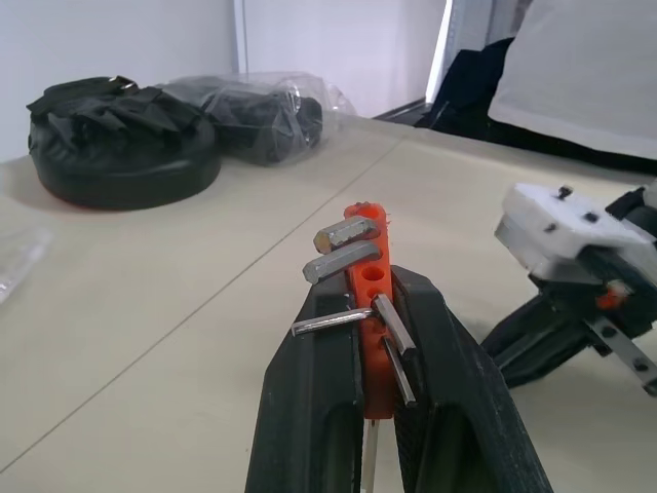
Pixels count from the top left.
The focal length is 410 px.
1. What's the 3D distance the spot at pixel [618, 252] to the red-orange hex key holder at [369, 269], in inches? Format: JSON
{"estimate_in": 5.8}
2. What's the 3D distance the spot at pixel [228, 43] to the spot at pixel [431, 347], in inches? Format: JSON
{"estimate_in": 43.9}
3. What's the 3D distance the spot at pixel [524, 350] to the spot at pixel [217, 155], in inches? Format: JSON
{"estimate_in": 15.7}
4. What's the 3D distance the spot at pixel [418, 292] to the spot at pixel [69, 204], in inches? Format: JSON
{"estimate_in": 18.0}
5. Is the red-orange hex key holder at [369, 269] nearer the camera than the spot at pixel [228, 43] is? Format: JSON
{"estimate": true}
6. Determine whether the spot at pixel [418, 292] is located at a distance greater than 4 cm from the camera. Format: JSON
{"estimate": true}
